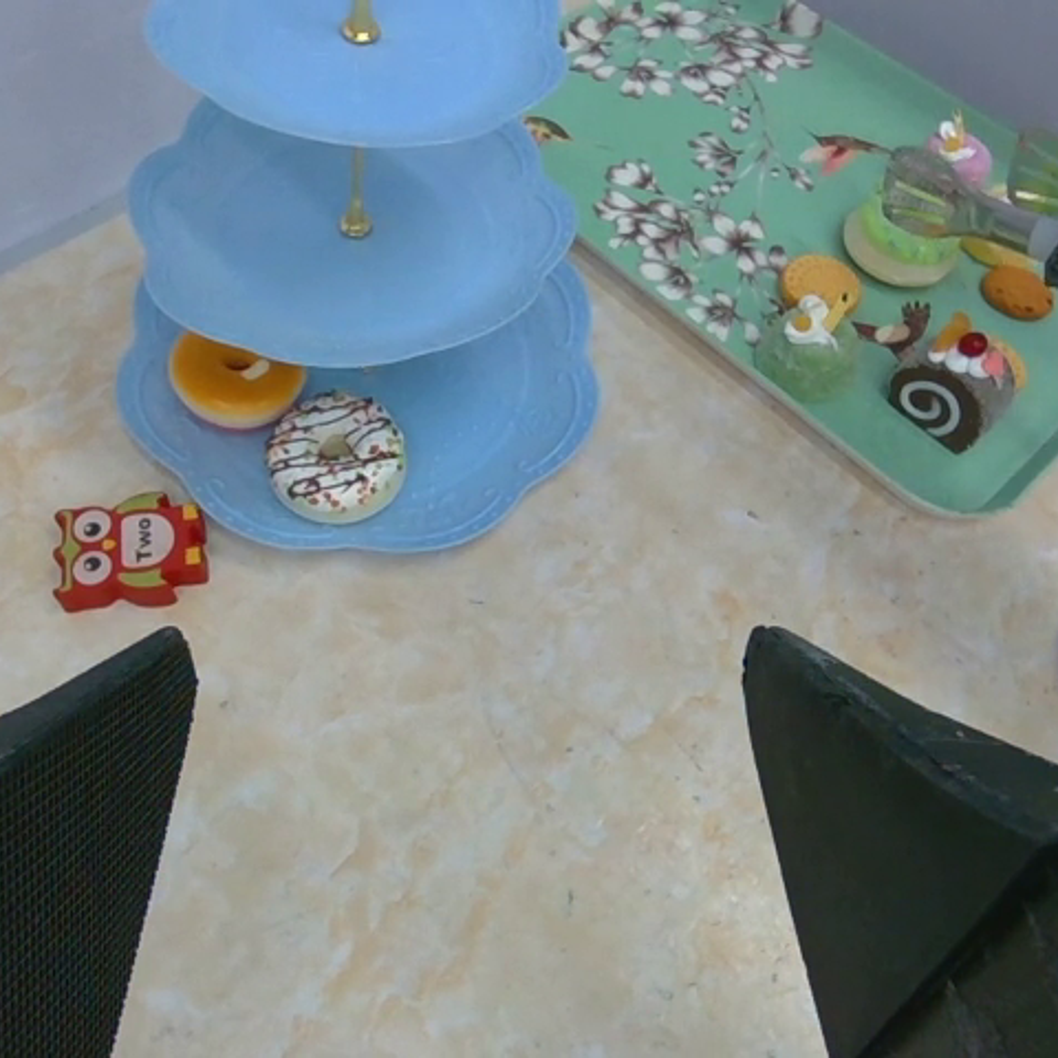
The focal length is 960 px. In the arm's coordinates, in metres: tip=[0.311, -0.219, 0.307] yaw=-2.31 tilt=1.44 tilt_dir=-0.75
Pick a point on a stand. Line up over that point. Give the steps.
Stand: at (488, 419)
Where the gripper would land: (443, 952)
Gap right in the picture ≈ 0.021 m
Gap up in the picture ≈ 0.267 m
Picture right, in the arm's axes = (cos(yaw), sin(yaw)) = (cos(-2.31), sin(-2.31)) = (-0.674, -0.739)
Picture up, in the arm's axes = (-sin(yaw), cos(yaw)) = (0.739, -0.674)
Move = gap right × picture right + gap up × picture up = 0.021 × (-0.674, -0.739) + 0.267 × (0.739, -0.674) = (0.183, -0.195) m
Target = tip + move = (0.311, -0.219) + (0.183, -0.195) = (0.494, -0.414) m
Distance to move = √(0.183² + (-0.195)²) = 0.267 m
Lined up to begin with (within 0.02 m)? 0.267 ≥ 0.02, so no
